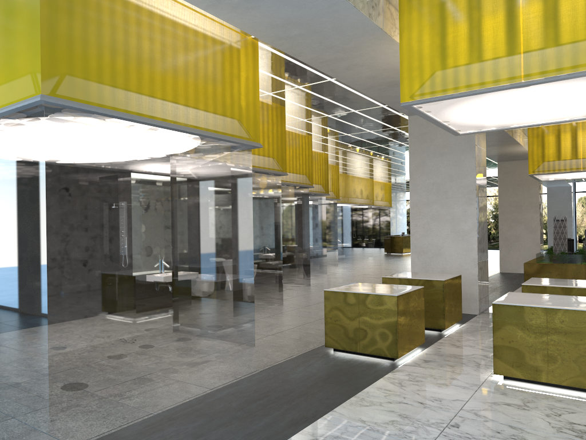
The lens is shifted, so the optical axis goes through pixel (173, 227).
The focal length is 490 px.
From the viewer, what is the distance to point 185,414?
19.8ft

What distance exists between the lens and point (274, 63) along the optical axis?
1074 cm

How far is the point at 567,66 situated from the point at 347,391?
16.6ft

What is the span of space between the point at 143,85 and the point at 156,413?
4546 millimetres

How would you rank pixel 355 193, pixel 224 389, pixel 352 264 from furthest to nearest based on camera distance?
pixel 355 193 > pixel 352 264 > pixel 224 389

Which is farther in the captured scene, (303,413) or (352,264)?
(352,264)

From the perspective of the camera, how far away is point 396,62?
9136 mm

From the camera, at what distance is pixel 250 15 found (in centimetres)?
705

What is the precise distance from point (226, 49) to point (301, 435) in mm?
6414

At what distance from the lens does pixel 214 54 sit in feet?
27.7

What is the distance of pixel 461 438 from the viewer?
5254 mm

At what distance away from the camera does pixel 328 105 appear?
1448cm

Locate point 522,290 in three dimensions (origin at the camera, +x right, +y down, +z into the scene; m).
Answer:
(6.70, 1.22, 9.39)

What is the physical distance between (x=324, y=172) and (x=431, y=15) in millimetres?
16798

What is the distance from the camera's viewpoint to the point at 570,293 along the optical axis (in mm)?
8912

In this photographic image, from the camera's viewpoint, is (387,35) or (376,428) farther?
(387,35)

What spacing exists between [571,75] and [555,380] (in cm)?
405

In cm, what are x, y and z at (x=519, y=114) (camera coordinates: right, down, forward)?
(582, -190, 822)

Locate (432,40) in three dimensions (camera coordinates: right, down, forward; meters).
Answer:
(3.80, -2.74, 7.15)

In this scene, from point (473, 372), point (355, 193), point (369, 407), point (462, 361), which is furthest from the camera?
point (355, 193)

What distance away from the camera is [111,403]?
647 cm

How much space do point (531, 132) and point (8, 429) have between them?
20.6 metres

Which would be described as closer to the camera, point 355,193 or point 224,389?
point 224,389
